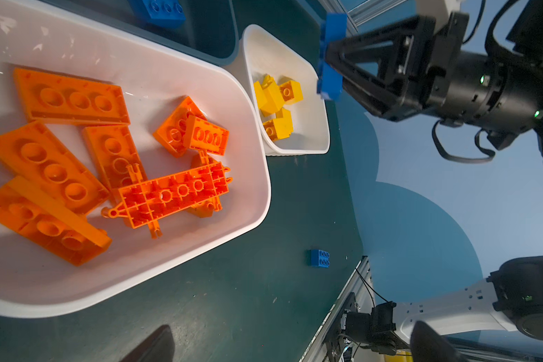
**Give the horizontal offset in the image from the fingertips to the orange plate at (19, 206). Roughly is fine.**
17 cm left

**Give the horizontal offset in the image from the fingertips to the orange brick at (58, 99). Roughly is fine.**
17 cm left

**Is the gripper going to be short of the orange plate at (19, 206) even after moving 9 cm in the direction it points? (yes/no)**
No

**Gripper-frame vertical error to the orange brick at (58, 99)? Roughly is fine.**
7 cm up

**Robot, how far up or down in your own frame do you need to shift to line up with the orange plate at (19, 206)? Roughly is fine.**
2 cm up

